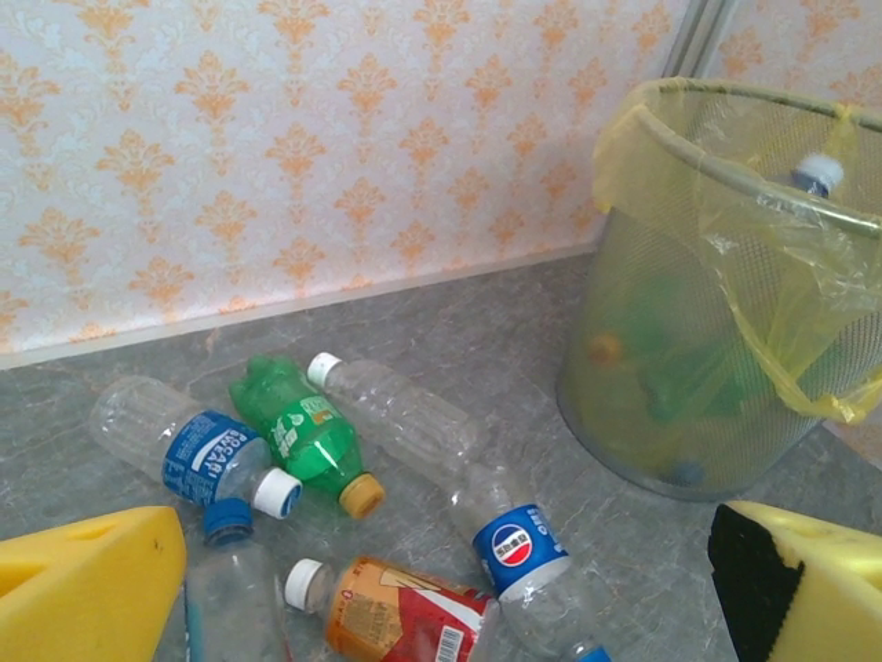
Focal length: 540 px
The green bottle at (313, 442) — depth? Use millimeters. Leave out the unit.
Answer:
401
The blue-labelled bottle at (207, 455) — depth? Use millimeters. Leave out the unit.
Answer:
371
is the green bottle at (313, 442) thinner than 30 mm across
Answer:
no
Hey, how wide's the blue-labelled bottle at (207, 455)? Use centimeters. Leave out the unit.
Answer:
6.1
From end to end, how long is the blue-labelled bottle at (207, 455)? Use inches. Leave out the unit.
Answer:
6.4
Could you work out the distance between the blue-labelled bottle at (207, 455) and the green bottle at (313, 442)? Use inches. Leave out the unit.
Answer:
2.9
